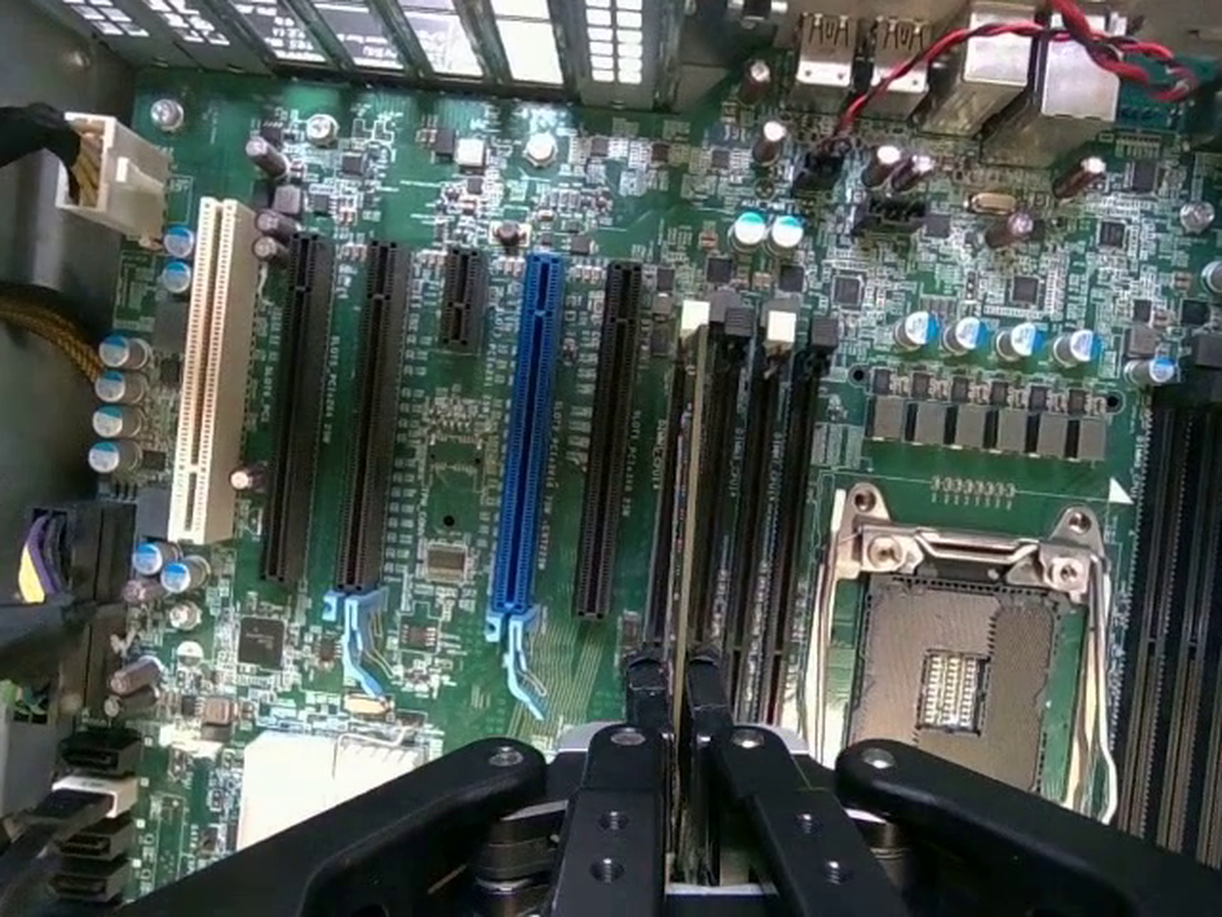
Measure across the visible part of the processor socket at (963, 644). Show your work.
True size ≈ 7.5 cm
Edge pixels: (813, 628), (1103, 660)
Size in the image = √((1103 - 813)² + (660 - 628)²) = 292 px
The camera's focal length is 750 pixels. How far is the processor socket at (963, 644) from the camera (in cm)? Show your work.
Depth = focal length · true size / size in the image = 750 · 7.5 / 292 = 19.3 cm
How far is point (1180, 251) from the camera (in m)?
0.20
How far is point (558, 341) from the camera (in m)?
0.20
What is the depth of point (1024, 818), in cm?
8.8
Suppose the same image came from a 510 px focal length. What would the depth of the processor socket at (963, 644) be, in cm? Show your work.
Depth = focal length · true size / size in the image = 510 · 7.5 / 292 = 13.1 cm
